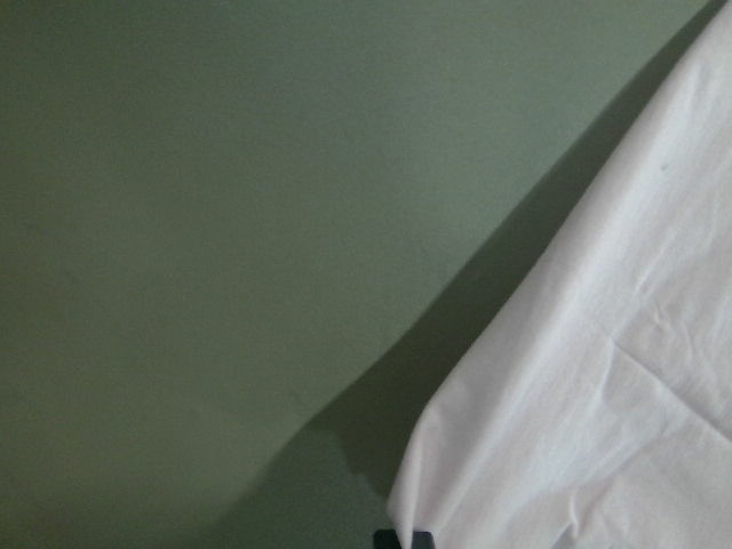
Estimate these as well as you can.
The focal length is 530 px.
the surface at (665,378) camera distance - 0.199 meters.
the surface at (586,520) distance from the surface at (486,525) - 0.042 meters.
dist the surface at (665,378) to the surface at (398,256) - 0.110 meters.
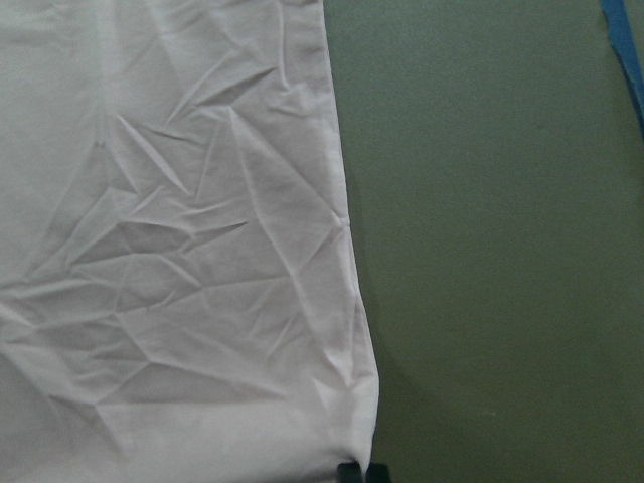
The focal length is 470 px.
the surface at (618,112) camera distance - 0.203 meters.
the surface at (581,139) distance from the surface at (520,328) - 0.087 meters.
dist the surface at (546,247) to the surface at (357,51) - 0.122 meters.
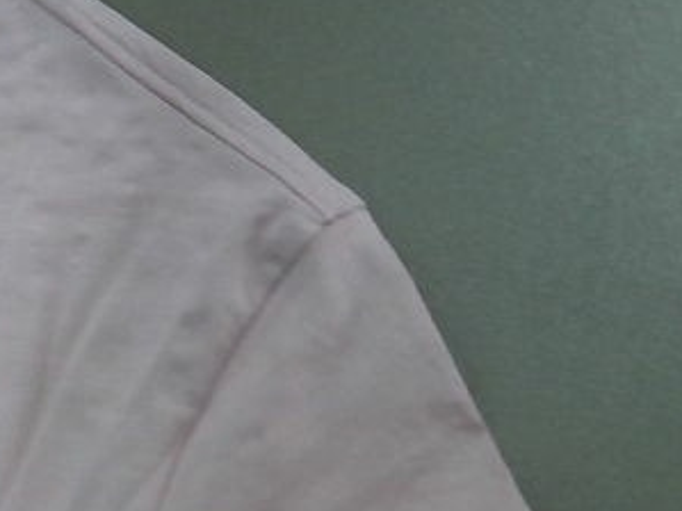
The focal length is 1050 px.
the surface at (382,96) camera distance - 0.271 meters.
the surface at (167,124) distance from the surface at (172,272) - 0.039 meters.
dist the surface at (343,277) to the surface at (379,44) - 0.062 meters.
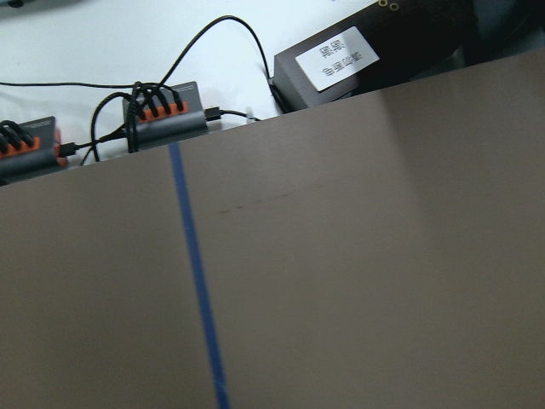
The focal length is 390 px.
the surface at (98,262) camera distance - 0.352 meters.
the surface at (498,253) distance from the surface at (150,99) - 0.387 meters.
dist the surface at (265,282) to the surface at (171,396) - 0.121 meters.
